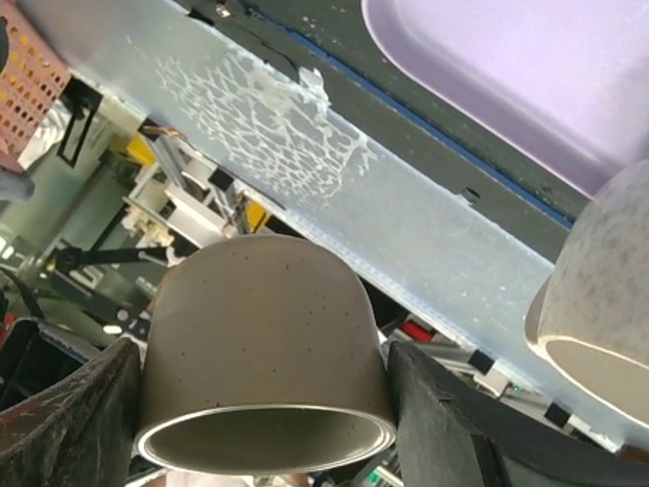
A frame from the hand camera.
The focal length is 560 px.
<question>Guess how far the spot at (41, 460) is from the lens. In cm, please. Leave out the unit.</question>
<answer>7.0</answer>
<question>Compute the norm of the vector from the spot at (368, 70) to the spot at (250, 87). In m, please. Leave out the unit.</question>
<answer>0.136</answer>
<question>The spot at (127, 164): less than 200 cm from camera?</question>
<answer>no</answer>
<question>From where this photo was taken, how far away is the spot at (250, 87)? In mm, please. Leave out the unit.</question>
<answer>405</answer>
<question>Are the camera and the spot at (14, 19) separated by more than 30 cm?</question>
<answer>yes</answer>
